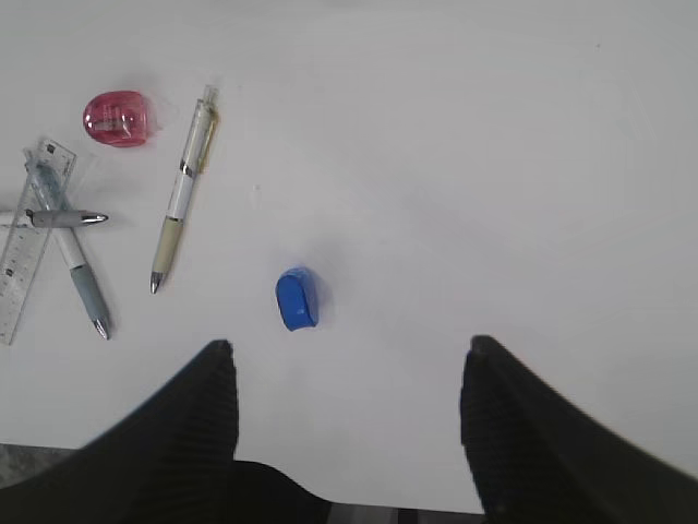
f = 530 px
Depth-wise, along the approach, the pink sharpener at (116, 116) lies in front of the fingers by 27.4 centimeters.
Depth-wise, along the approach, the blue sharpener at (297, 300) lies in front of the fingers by 19.0 centimeters.
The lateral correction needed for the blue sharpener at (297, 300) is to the left.
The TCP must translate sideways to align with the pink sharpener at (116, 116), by 15.1 centimeters left.
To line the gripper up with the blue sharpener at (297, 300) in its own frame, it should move 2.7 centimeters left and 9.9 centimeters down.
